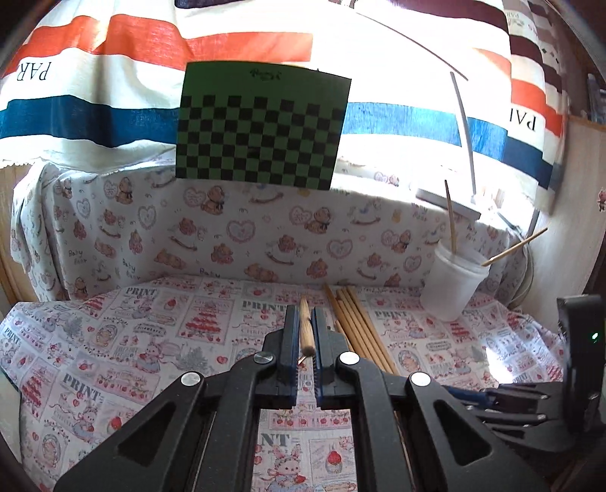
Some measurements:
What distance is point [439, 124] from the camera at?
32.6 cm
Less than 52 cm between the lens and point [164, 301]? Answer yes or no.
yes
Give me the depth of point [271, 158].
22.6 cm
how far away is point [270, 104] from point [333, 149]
8.2 cm
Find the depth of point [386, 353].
23.1 cm
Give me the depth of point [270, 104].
19.5 cm
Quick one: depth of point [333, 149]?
22.7 cm
